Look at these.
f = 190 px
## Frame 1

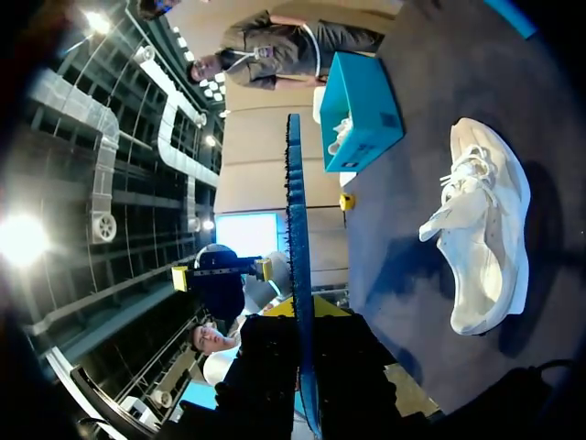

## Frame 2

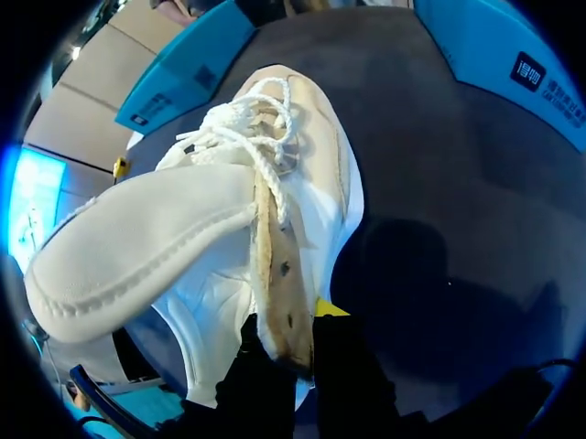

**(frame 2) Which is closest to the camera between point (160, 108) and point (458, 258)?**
point (458, 258)

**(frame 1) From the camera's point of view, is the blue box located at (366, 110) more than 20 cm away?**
yes

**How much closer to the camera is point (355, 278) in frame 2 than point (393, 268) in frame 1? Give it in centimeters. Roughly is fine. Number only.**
36

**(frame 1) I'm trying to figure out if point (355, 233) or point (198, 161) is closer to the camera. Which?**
point (355, 233)

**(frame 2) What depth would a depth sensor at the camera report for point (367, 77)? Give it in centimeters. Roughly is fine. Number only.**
18

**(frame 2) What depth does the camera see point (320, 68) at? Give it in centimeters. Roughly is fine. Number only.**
20

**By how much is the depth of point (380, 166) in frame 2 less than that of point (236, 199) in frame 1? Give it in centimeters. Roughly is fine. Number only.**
188

